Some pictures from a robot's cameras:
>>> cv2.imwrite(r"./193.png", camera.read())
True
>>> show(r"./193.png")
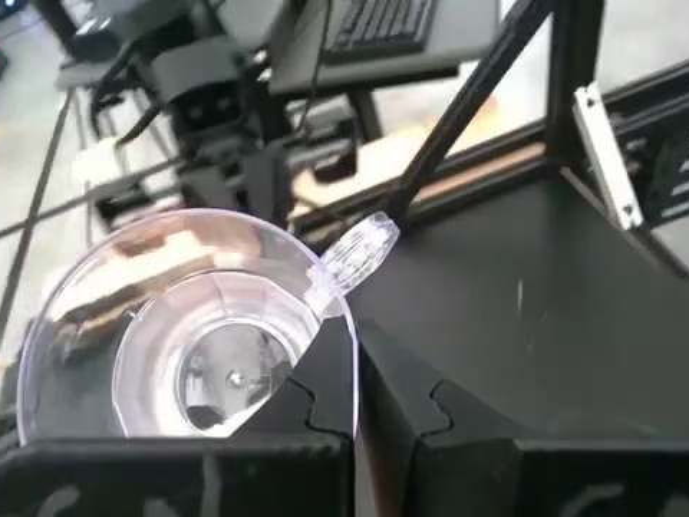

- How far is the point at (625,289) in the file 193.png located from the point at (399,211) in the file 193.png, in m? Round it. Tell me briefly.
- Somewhere around 0.25 meters.
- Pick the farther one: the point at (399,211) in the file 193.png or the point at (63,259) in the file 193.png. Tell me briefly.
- The point at (63,259) in the file 193.png is deeper.
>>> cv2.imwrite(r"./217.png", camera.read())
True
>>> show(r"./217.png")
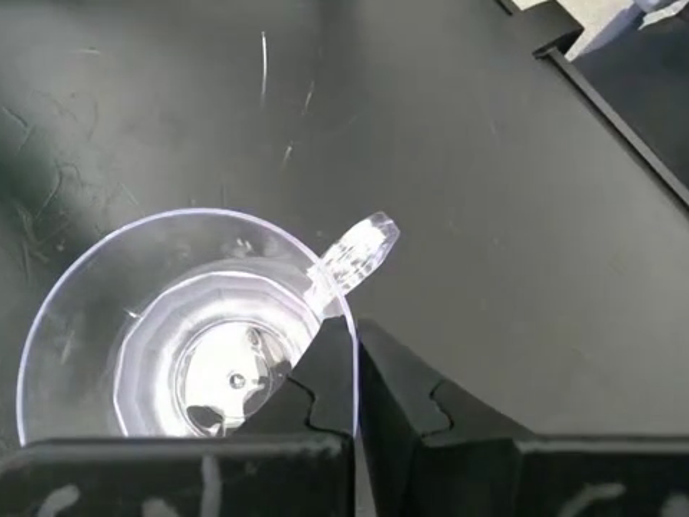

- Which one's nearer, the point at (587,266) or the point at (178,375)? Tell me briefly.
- The point at (178,375) sits closer.
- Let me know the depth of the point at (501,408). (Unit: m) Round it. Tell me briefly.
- Around 0.21 meters.
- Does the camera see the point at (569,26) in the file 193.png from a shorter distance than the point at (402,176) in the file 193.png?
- yes
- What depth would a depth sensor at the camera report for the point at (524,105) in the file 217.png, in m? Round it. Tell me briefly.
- It's roughly 0.26 meters from the lens.
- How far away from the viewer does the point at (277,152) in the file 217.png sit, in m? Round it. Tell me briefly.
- Approximately 0.24 meters.
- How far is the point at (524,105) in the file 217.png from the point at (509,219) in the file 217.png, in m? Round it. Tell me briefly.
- The distance is about 0.07 meters.
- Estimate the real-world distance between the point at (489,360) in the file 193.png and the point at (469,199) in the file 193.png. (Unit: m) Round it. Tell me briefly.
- It comes to 0.21 meters.
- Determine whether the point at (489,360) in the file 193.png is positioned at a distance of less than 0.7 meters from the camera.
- yes
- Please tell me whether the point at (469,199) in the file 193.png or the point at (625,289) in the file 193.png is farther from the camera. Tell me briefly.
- That's the point at (469,199) in the file 193.png.
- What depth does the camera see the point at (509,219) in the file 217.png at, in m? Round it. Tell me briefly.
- The point at (509,219) in the file 217.png sits about 0.24 meters away.
